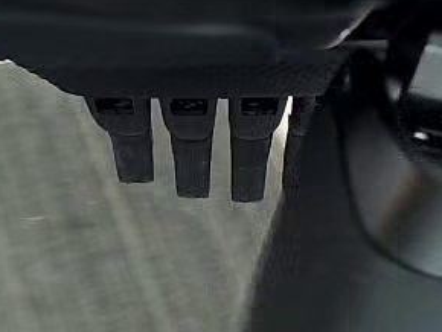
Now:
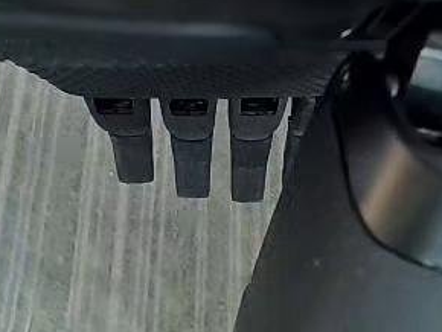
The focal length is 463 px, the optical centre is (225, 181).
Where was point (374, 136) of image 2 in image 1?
on the gripper
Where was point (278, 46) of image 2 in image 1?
on the gripper
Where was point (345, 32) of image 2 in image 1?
on the gripper
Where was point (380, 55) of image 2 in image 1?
on the gripper
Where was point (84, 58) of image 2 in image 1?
on the gripper
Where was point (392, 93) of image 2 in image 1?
on the gripper
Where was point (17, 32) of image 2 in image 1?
on the gripper
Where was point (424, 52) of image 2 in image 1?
on the gripper
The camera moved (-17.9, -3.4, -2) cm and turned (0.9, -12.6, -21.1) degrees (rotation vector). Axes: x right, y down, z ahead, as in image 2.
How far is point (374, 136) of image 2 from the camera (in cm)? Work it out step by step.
Match in image 1: it moves with the camera, so can't triangulate
Estimated depth ≈ 6.1 cm
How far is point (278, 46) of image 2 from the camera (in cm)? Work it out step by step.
Match in image 1: it moves with the camera, so can't triangulate
Estimated depth ≈ 6.7 cm
